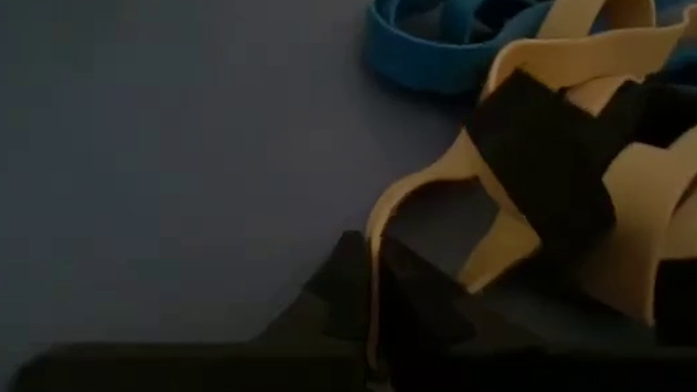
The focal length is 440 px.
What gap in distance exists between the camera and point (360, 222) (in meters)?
0.122

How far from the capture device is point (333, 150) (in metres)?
0.132

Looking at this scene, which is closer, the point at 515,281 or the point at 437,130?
the point at 515,281

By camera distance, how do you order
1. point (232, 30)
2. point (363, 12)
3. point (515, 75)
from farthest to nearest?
1. point (363, 12)
2. point (232, 30)
3. point (515, 75)

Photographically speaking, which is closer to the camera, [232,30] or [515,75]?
[515,75]

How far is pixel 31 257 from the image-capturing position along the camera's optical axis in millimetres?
97

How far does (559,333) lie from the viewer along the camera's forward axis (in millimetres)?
119

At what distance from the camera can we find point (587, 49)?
5.15 inches

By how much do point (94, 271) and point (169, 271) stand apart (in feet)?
0.054

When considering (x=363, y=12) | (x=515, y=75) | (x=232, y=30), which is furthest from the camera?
(x=363, y=12)

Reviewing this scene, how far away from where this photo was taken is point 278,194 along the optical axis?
0.393 feet

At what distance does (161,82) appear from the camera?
128 mm

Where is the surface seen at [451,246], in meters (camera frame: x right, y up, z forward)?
(0.029, -0.015, 0.126)

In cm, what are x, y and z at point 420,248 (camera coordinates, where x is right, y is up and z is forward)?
(2.0, -1.5, 12.3)

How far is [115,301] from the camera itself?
0.097 meters

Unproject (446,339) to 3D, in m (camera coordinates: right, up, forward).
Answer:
(0.014, -0.020, 0.061)

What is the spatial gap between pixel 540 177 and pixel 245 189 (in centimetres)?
7.7

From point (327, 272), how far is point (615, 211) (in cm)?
7.5

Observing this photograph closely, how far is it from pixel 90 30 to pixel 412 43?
0.328ft

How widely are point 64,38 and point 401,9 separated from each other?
110mm

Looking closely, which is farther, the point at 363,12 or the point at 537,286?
the point at 363,12

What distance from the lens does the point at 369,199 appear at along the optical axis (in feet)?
0.416

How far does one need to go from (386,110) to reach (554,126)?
0.172ft
